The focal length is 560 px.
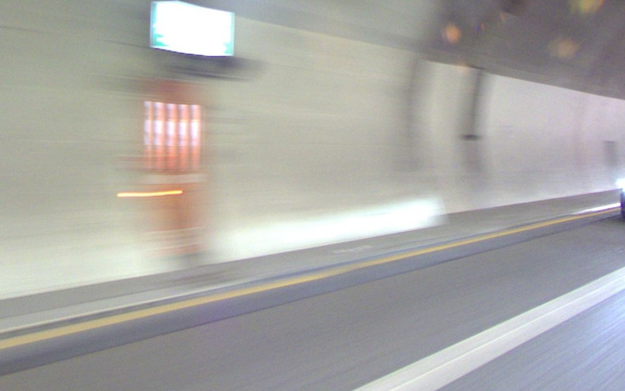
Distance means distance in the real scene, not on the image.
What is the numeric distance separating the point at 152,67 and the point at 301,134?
2.63 m

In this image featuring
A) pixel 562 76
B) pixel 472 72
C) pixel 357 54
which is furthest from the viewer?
pixel 562 76

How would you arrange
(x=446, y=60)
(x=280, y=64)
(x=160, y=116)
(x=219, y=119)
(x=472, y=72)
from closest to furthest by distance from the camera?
(x=160, y=116), (x=219, y=119), (x=280, y=64), (x=446, y=60), (x=472, y=72)

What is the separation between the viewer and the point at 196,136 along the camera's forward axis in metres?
6.68

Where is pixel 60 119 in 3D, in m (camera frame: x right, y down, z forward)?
(-2.57, -0.73, 5.35)

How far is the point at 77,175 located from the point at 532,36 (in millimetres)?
11783

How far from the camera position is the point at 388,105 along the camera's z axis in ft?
31.5

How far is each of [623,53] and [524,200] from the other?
7.34m

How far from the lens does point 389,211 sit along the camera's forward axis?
30.7ft

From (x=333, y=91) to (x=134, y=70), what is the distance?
3449 millimetres

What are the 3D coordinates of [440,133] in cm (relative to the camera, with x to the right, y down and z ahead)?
(262, -127, 1200)

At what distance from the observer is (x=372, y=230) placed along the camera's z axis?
887 centimetres

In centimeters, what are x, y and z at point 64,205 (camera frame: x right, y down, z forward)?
(-249, 11, 535)

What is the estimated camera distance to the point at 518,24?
13.0 meters

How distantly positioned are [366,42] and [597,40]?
10.6 metres

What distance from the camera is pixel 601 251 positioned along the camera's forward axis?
28.7 ft

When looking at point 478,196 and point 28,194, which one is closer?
point 28,194

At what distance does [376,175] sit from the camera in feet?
30.5

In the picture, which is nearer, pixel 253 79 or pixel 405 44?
pixel 253 79

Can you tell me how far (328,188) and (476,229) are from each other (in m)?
2.98

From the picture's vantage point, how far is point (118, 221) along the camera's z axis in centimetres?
576

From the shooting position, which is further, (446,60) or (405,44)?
(446,60)

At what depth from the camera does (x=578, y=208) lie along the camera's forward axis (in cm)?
1343
